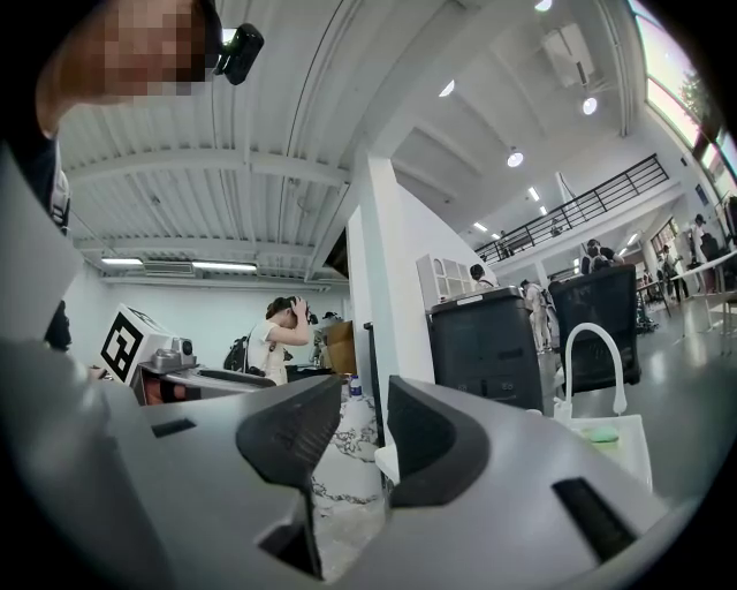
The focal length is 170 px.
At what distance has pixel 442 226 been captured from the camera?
125.66 inches

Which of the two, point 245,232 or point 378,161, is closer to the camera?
point 378,161

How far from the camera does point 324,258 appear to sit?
122.35 inches

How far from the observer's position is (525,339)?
65.1cm

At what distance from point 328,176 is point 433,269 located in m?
1.673

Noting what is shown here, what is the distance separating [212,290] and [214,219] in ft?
6.980

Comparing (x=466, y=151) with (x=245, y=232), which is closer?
(x=245, y=232)

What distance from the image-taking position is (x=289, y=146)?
4.240 ft

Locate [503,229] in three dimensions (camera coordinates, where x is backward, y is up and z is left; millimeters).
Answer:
(-4935, 2100, -4637)

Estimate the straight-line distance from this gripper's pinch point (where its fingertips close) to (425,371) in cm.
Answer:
89.7

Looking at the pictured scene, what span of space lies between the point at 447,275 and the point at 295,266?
313.7 centimetres

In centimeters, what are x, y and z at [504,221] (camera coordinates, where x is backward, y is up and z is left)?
(-482.8, 235.9, -463.9)

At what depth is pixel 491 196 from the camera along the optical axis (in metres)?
4.594

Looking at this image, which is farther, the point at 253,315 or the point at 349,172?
the point at 253,315

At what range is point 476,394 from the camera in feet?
2.404

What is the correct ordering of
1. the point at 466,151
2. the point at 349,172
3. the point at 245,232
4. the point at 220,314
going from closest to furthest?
the point at 349,172, the point at 245,232, the point at 220,314, the point at 466,151

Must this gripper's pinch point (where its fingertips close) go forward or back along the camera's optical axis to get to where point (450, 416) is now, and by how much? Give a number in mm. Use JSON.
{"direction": "back", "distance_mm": 48}

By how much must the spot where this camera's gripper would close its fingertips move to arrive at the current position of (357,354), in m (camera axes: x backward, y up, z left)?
(-1.574, -0.584, 0.109)

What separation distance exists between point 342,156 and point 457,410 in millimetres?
2061

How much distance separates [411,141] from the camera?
358.5 cm

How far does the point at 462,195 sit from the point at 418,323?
21.016 feet

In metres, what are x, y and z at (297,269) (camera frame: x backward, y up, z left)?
(-3.856, 0.506, 1.660)

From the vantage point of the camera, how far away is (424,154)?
3.952 m

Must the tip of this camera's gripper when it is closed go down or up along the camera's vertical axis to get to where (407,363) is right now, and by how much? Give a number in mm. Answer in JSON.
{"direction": "down", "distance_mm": 309}

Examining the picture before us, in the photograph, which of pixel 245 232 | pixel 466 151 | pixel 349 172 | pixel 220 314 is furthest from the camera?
pixel 466 151

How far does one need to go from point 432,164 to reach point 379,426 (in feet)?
19.269

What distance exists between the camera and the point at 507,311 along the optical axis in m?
0.721
